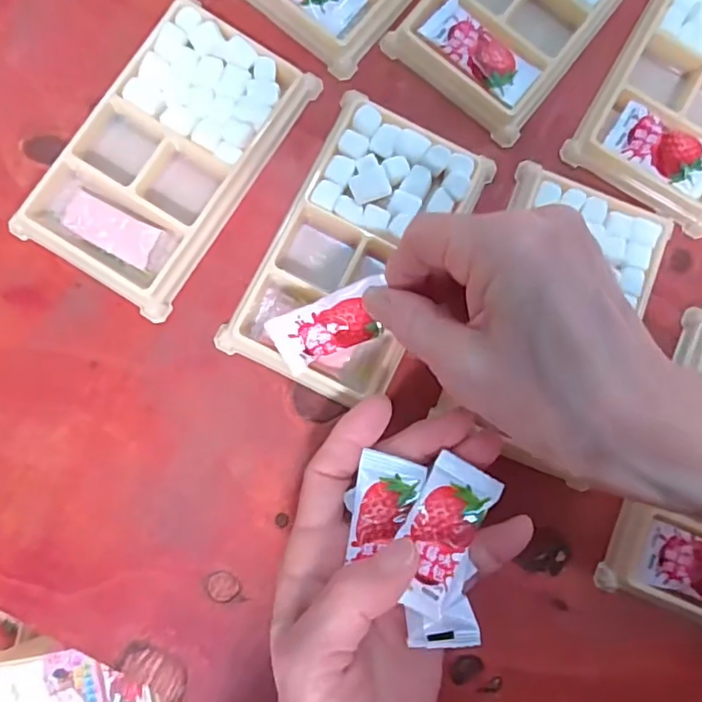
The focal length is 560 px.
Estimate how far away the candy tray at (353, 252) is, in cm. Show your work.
Edge pixels: (420, 126), (291, 379)
True size ≈ 13.0 cm
Apparent size = √((420 - 291)² + (379 - 126)²) = 284 px
Distance = focal length × true size / apparent size = 560 × 13.0 / 284 = 25.6 cm
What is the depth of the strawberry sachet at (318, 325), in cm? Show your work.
Edge pixels: (269, 338), (385, 283)
True size ≈ 5.4 cm
Apparent size = √((385 - 269)² + (338 - 283)²) = 128 px
Distance = focal length × true size / apparent size = 560 × 5.4 / 128 = 23.6 cm
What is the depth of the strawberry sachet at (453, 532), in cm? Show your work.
Edge pixels: (470, 464), (410, 608)
True size ≈ 5.8 cm
Apparent size = √((470 - 410)² + (608 - 464)²) = 156 px
Distance = focal length × true size / apparent size = 560 × 5.8 / 156 = 20.8 cm
